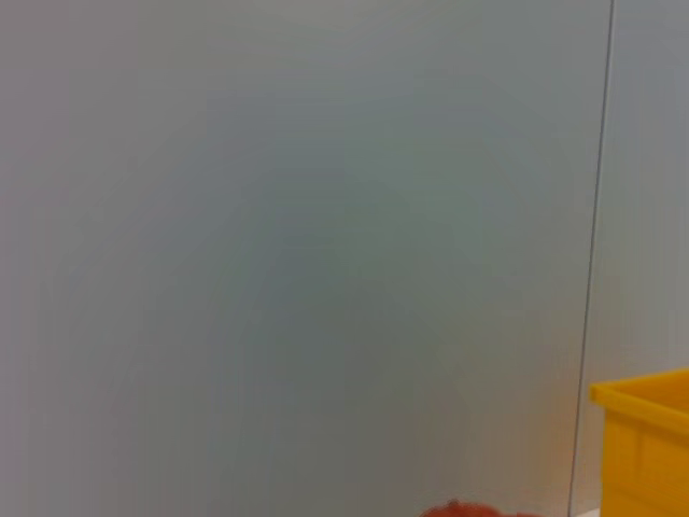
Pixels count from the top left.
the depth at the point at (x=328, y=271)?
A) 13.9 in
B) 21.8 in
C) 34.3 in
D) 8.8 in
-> A
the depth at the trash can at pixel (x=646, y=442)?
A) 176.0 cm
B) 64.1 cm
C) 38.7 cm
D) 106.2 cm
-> C
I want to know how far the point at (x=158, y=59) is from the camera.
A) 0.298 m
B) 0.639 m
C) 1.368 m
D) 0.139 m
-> A
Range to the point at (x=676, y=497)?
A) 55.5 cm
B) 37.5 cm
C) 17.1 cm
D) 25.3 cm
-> B
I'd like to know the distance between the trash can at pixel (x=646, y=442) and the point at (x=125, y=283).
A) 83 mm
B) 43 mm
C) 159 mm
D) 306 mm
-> D
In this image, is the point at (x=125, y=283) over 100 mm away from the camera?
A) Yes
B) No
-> A
